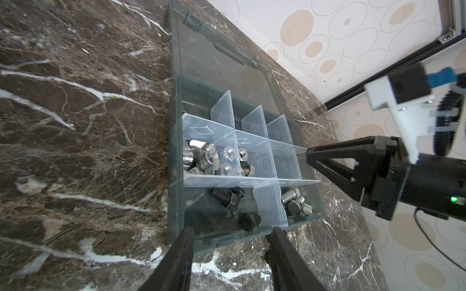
1. If you pan a magnifier upward starting at the photo's bottom edge, which of the silver nut seen at (x=306, y=208) or the marble seen at (x=86, y=82) does it pass over first?
the silver nut
2. Trimming the picture strip by strip from its bottom, does the silver nut seen at (x=306, y=208) survive longer than the marble seen at (x=86, y=82)?
no
3. If the silver nut seen at (x=306, y=208) were perfectly sharp in this shot, would any blur on the marble seen at (x=86, y=82) come from it being behind the focus or in front of the focus?
in front of the focus
4. Counting items across the picture from one side, which side, right or left, should you count from for the marble seen at (x=86, y=82) to be counted before the silver nut seen at (x=306, y=208)?
left
5. Does the marble seen at (x=86, y=82) fail to be farther from the camera than the silver nut seen at (x=306, y=208)?
yes
6. If the marble seen at (x=86, y=82) and the silver nut seen at (x=306, y=208) traded places, would the marble seen at (x=86, y=82) then be on the left or right of the silver nut seen at (x=306, y=208) in the photo?
right
